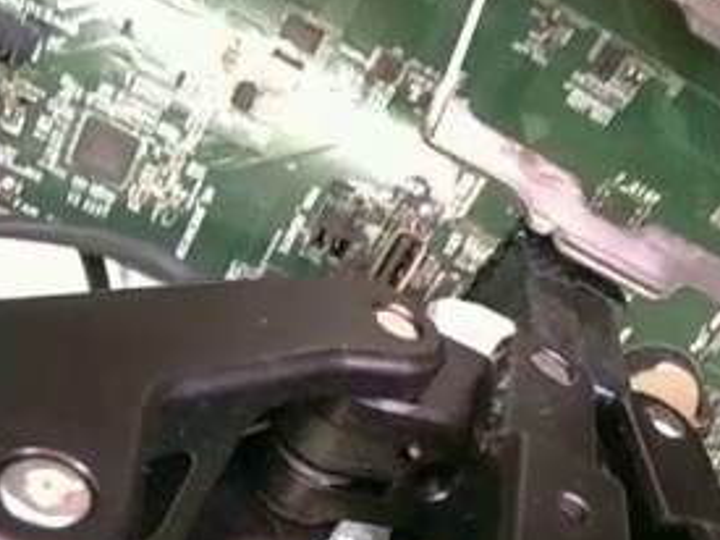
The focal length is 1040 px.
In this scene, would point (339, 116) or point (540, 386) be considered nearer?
point (540, 386)

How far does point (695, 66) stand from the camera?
188 millimetres

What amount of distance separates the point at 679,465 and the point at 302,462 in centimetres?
4.6

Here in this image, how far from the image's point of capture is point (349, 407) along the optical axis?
111 mm

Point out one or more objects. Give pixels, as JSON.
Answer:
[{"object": "cpu cover", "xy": [613, 221]}]

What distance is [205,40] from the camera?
0.644 feet

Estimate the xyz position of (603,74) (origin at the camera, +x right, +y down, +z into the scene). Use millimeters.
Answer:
(45, -36, 191)

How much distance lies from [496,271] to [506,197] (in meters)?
0.043

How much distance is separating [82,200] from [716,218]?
0.125 meters

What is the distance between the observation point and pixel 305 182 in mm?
207

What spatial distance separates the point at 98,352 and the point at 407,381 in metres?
0.038

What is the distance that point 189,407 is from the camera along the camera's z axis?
90mm

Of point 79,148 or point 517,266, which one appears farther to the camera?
point 79,148

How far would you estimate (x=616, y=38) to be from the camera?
0.188m

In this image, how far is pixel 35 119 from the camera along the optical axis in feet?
0.680

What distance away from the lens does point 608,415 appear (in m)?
0.131

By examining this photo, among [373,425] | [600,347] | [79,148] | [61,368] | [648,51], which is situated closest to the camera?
[61,368]

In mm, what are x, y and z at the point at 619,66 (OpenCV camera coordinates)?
(48, -37, 190)
